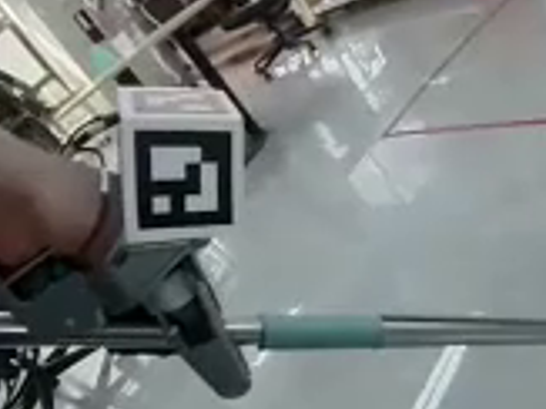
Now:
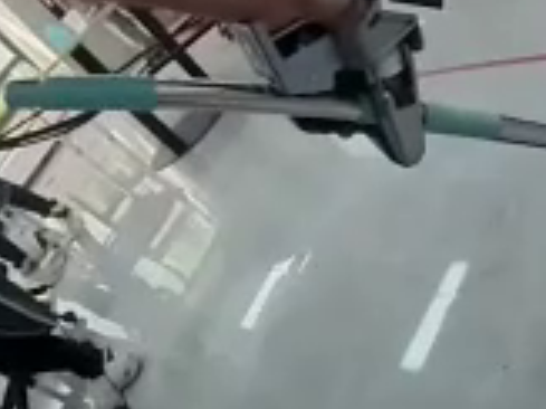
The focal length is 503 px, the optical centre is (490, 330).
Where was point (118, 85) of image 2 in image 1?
moved
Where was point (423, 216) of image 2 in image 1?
[472, 263]
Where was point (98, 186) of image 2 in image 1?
hidden
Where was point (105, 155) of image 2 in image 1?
hidden
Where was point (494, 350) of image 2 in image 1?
out of view
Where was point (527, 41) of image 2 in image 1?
out of view
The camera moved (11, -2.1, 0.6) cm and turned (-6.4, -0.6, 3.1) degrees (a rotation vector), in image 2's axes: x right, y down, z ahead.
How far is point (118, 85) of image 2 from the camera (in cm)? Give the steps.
In image 1: it moved, so can't triangulate
Depth by eye ≈ 28.5 cm
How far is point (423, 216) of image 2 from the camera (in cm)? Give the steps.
In image 1: (472, 263)
Lens distortion: small
With the camera's turn undone = (472, 263) rotated by (6.4, 0.6, -3.1) degrees = (472, 206)
Disparity in x = 472 - 423 = 49 px
Pixels from centre = 472 - 490 = -18 px
Depth = (focal length · move right - pixels from centre · move ahead) / disparity = (503 · 11 - (-18) · 0.6) / 49 = (5533 - (-10.8)) / 49 = 5543.8 / 49 = 113.1 cm
